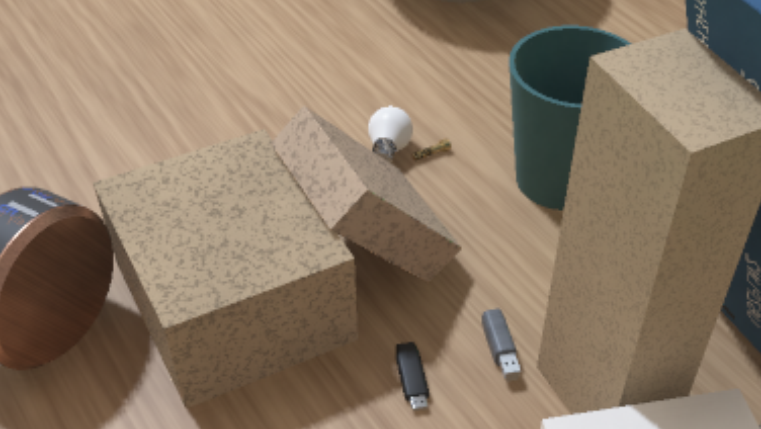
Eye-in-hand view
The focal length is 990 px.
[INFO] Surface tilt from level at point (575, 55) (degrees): 82
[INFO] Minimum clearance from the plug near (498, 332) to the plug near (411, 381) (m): 0.04
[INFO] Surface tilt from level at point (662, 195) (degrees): 90
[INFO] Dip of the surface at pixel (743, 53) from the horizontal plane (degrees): 71
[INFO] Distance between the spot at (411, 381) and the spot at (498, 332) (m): 0.05
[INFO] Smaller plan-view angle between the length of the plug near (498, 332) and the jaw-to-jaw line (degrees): 77
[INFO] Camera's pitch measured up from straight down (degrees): 47
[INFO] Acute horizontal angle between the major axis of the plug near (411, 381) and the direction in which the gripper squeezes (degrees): 78
